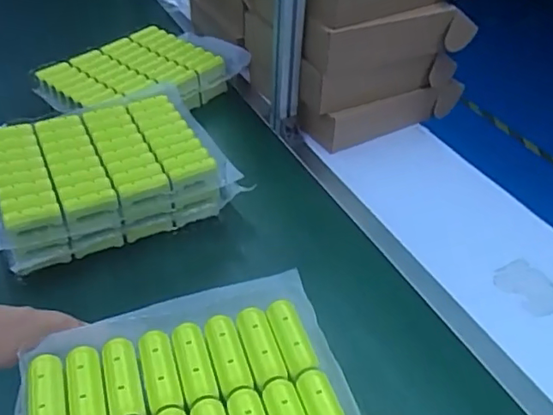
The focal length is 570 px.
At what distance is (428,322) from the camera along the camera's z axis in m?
0.814

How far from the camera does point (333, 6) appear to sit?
98.2 cm

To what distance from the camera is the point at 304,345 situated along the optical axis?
0.524 m

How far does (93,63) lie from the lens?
4.022 ft

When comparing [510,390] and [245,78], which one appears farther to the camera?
[245,78]

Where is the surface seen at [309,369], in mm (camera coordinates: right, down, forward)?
(29, 143, 503)

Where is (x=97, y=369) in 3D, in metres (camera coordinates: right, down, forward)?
(-0.159, 0.143, 0.493)

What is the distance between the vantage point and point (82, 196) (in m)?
0.799

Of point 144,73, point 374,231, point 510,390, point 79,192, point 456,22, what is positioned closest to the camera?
point 510,390

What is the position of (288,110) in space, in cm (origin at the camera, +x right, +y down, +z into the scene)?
(2.3, -18.9, 110.4)

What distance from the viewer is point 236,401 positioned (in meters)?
0.479

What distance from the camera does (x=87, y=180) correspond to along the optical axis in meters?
0.834

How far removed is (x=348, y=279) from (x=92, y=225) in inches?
15.35

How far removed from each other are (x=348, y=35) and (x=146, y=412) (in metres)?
0.737

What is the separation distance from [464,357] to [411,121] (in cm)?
54.7

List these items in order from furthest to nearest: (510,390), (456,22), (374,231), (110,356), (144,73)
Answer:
(144,73) > (456,22) > (374,231) > (510,390) > (110,356)

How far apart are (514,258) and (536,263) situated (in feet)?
0.102

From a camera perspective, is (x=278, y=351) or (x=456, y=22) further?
(x=456, y=22)

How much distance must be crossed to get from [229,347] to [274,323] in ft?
0.164

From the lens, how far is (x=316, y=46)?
102.2 cm

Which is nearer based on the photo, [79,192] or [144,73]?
[79,192]

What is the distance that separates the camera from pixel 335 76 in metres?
1.030

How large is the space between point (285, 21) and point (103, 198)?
476mm
